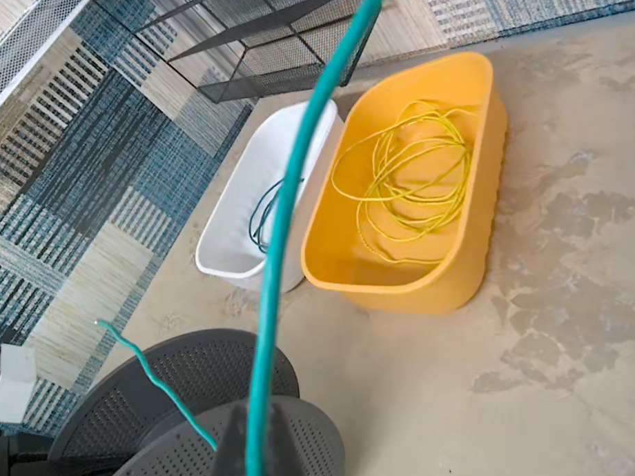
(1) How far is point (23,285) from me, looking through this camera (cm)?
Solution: It's about 71.6cm away.
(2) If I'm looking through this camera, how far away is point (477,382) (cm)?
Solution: 38.0cm, roughly.
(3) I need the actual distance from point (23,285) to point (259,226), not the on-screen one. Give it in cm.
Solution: Close to 41.1cm.
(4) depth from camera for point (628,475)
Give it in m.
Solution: 0.307m from the camera.
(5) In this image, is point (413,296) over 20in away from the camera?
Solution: no
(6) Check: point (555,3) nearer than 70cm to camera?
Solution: yes
